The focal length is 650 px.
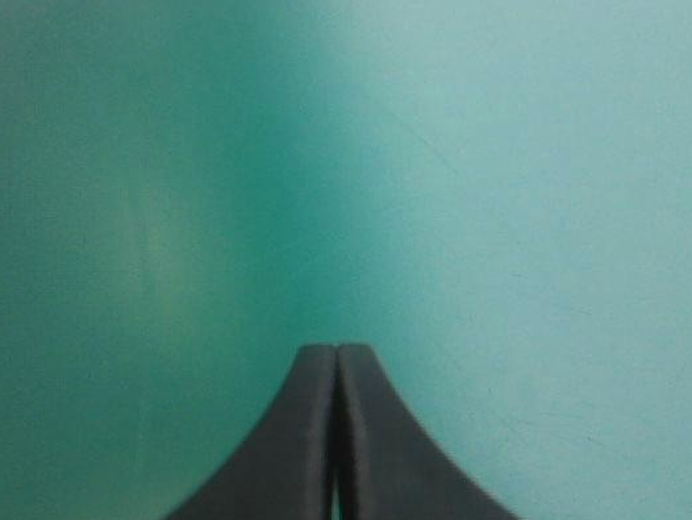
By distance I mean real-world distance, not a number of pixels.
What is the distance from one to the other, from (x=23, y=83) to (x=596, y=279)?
0.497 m

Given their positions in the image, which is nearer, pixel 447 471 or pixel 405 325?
pixel 447 471

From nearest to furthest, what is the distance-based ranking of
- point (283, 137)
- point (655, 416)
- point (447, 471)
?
point (447, 471) → point (655, 416) → point (283, 137)

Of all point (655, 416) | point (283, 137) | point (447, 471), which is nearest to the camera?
point (447, 471)

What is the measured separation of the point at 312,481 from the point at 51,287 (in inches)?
17.94

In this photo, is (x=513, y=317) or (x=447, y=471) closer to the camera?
(x=447, y=471)

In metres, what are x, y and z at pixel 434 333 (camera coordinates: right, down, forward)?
(0.056, 0.046, 0.416)

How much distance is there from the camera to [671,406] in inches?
14.89

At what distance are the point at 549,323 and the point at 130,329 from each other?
0.914 feet

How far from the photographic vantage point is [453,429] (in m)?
0.388

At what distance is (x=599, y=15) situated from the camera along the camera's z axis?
48.8 cm

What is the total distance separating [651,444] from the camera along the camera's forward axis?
0.372 metres

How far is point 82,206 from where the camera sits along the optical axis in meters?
0.504

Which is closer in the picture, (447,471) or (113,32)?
(447,471)

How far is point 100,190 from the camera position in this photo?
50.7 centimetres

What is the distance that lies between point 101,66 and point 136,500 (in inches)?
14.16

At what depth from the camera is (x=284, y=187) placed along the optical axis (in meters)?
0.478

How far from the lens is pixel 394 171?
0.467 metres

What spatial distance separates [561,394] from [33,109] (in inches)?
18.67

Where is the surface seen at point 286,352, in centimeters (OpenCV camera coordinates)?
(-3.9, 6.0, 42.9)

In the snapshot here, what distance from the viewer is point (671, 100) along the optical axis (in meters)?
0.451

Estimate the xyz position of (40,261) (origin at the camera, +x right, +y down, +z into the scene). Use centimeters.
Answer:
(-23.1, 0.1, 49.1)

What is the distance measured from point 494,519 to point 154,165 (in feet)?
1.572
